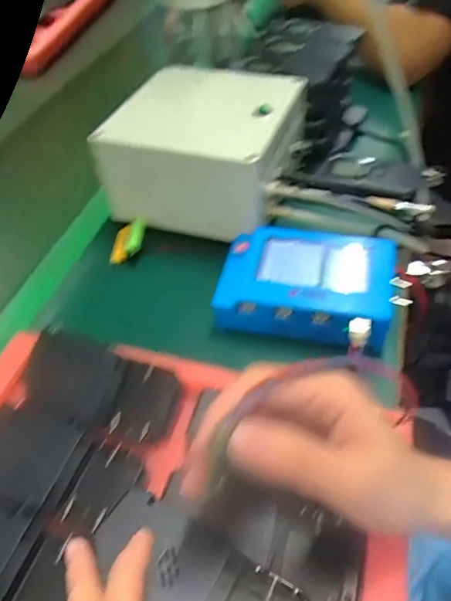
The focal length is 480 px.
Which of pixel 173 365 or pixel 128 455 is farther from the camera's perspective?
pixel 173 365

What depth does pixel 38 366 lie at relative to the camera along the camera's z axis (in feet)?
1.155

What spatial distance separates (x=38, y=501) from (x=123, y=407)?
76 mm

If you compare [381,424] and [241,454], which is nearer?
[241,454]

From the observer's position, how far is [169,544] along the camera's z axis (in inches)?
9.76

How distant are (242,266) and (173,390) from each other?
0.412 ft

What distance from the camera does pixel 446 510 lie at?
0.798 ft

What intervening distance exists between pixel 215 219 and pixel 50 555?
0.292 meters

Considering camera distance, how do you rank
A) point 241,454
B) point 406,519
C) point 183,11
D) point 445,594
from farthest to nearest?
point 183,11
point 445,594
point 406,519
point 241,454

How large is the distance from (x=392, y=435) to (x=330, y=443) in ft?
0.146

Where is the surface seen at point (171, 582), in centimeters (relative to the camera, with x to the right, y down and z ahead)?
(-2.7, 13.8, 23.5)

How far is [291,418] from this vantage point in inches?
8.46

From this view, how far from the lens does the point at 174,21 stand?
52.5 cm

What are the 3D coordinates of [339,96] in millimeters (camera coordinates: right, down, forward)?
(139, -249, 586)

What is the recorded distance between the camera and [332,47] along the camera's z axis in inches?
22.02

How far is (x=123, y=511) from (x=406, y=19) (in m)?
0.700

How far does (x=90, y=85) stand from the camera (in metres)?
0.821

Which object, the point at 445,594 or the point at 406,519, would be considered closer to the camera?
the point at 406,519

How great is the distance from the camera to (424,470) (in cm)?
25.3

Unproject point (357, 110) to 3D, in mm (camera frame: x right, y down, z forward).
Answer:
(165, -238, 602)

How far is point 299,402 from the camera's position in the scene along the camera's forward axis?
0.219m

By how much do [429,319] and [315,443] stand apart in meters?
0.644

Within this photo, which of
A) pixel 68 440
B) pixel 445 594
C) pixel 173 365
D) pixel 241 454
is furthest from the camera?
pixel 445 594
